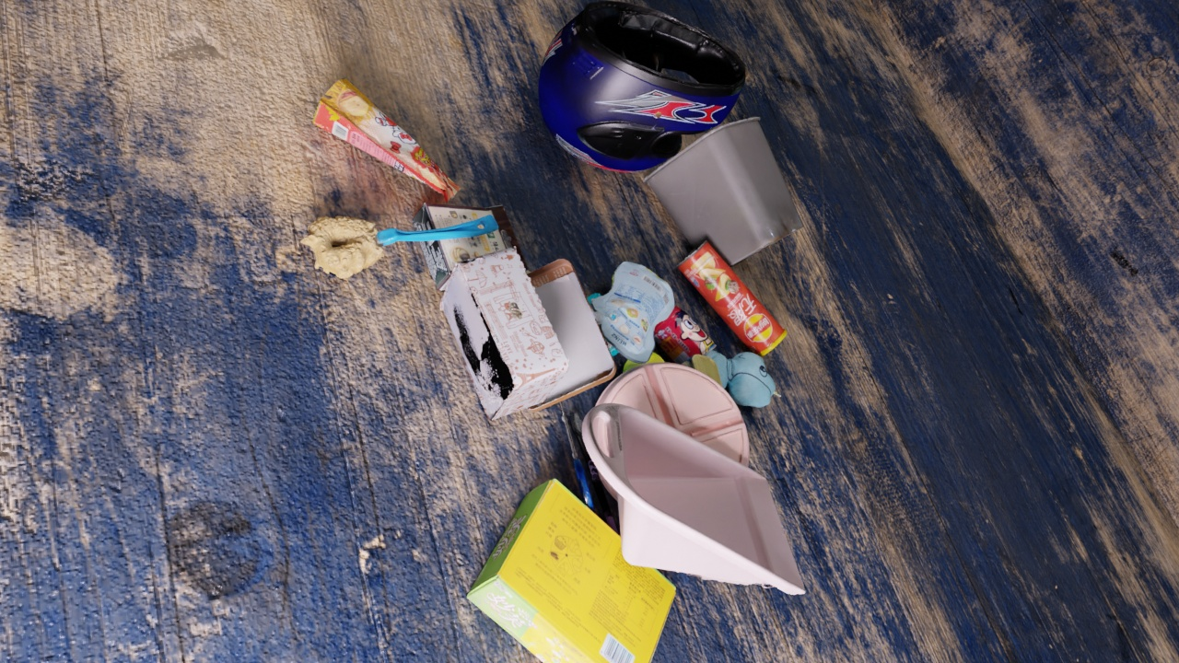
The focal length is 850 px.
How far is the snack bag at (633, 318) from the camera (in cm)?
122.3
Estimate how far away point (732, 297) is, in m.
1.421
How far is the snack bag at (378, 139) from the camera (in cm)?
112.9
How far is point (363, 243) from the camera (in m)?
1.033
